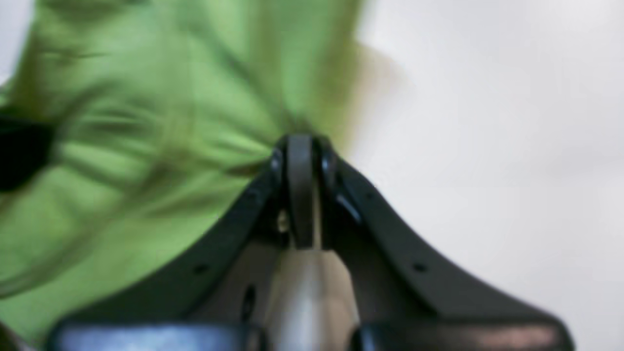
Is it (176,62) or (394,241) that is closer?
(394,241)

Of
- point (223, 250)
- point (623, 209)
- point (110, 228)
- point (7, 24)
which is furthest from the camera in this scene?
point (7, 24)

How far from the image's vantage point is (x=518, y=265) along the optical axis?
0.105 meters

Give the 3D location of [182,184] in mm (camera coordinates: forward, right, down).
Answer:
(128, -63, 4)

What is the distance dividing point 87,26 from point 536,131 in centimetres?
23.8

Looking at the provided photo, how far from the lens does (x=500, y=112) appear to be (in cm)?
11.8

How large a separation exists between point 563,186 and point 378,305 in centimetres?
9.9

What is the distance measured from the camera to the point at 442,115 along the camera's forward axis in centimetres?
12.2

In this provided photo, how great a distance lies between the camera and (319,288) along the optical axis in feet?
0.377

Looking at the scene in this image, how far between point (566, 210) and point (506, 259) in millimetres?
31

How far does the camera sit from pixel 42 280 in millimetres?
125

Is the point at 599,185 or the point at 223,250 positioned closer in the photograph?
the point at 223,250

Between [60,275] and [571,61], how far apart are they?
0.256m

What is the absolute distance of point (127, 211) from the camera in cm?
12.9

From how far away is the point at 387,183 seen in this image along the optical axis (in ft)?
0.393

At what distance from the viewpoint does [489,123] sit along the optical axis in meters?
0.118

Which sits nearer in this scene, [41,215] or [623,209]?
[623,209]

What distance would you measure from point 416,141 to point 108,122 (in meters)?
0.154

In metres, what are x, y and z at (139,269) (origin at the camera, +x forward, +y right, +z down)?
(0.121, -0.079, 0.043)

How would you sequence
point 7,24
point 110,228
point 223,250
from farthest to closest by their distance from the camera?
1. point 7,24
2. point 110,228
3. point 223,250

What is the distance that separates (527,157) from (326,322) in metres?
0.110

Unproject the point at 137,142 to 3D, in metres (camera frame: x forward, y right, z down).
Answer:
(0.135, -0.088, -0.017)

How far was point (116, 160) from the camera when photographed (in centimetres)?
13.3
